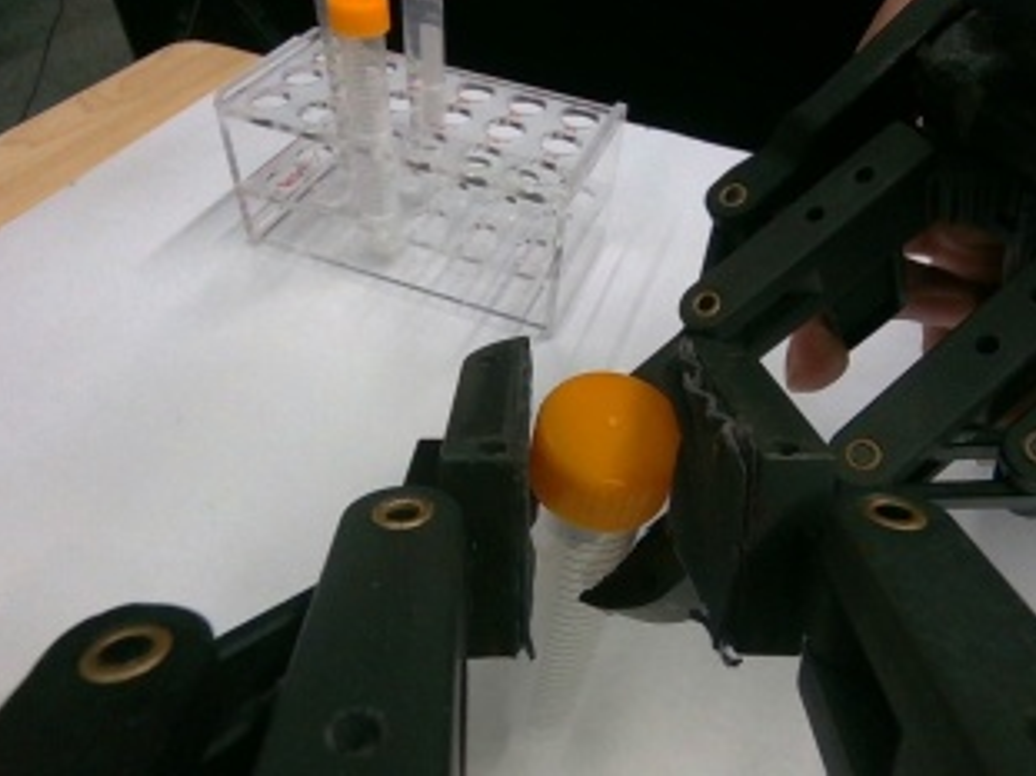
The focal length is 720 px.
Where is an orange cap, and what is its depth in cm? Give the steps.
Location: (607, 424)
Edge pixels: (591, 526), (616, 375)
Size in pixels = √((616 − 591)² + (526 − 375)²) = 153 px
Physical size ≈ 1.9 cm
Distance = focal length × physical size ÷ size in pixels = 720 × 1.9 ÷ 153 = 8.9 cm
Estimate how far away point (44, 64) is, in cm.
164.5
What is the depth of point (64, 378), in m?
0.280
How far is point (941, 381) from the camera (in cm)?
10.4
